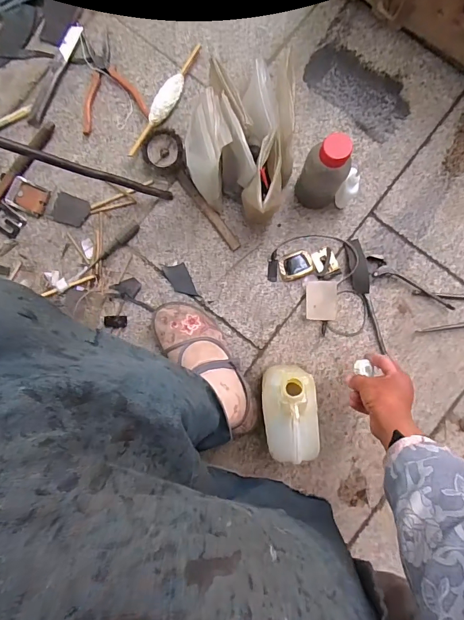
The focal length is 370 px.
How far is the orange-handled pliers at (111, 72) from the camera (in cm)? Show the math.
Edges: (84, 34), (86, 136)
Real size across the line of sight ≈ 17.7 cm
Apparent size = √((86 − 84)² + (136 − 34)²) = 102 px
Distance = focal length × real size ÷ apparent size = 370 × 17.7 ÷ 102 = 64.2 cm
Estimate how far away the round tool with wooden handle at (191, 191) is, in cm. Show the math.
Edges: (141, 145), (240, 246)
Real size across the line of sight ≈ 24.1 cm
Apparent size = √((240 − 141)² + (246 − 145)²) = 141 px
Distance = focal length × real size ÷ apparent size = 370 × 24.1 ÷ 141 = 63.2 cm
